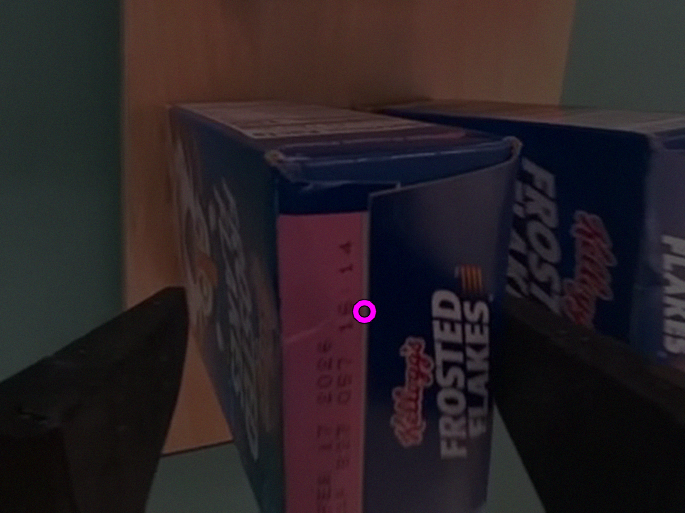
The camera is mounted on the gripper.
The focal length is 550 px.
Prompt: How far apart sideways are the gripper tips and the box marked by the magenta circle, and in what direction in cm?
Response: right: 0.2 centimeters

